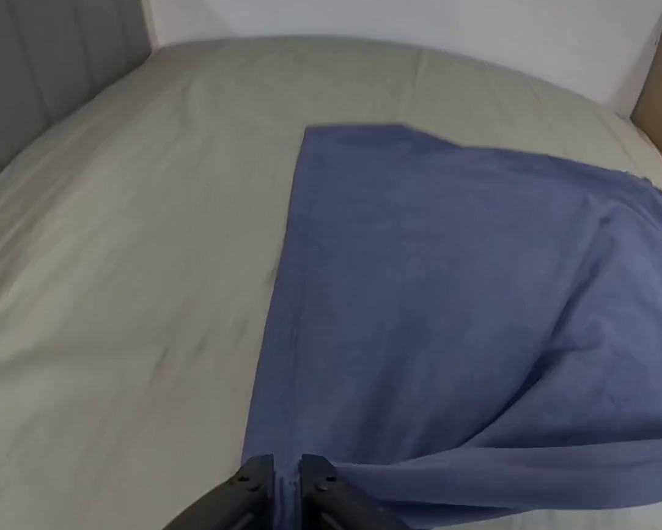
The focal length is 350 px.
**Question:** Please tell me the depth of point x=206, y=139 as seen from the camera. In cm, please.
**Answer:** 37.9 centimetres.

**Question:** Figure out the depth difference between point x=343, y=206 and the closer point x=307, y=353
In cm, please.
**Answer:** 9.7 centimetres.

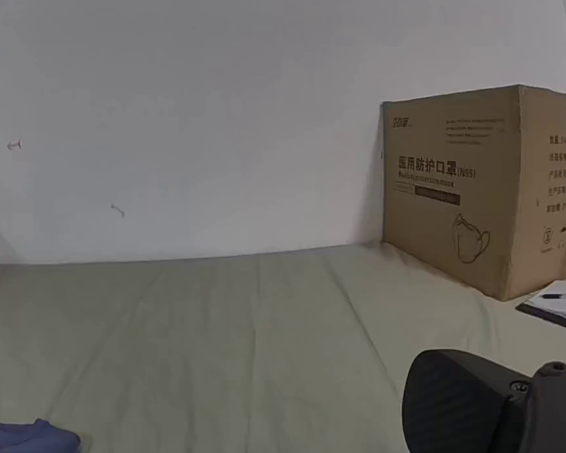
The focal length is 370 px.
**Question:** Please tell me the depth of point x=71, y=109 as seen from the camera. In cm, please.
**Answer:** 95.0 centimetres.

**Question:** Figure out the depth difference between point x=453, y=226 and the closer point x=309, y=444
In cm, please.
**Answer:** 56.1 centimetres.

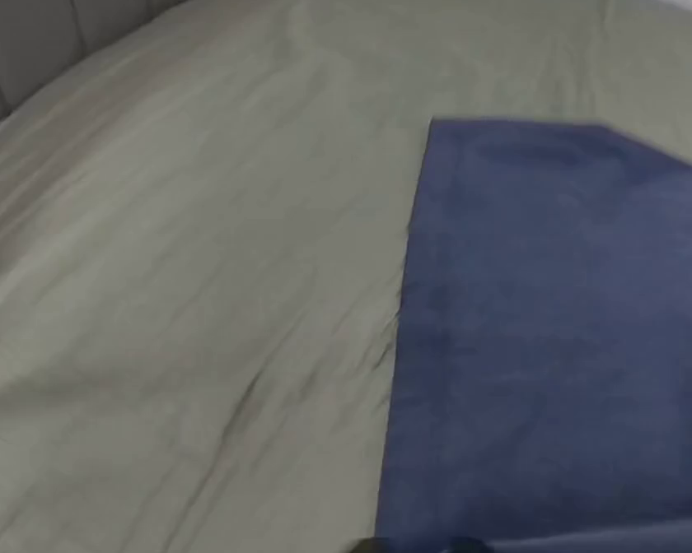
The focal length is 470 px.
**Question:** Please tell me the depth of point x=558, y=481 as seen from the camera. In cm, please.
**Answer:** 13.9 centimetres.

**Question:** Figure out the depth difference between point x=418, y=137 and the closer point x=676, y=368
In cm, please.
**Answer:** 12.4 centimetres.

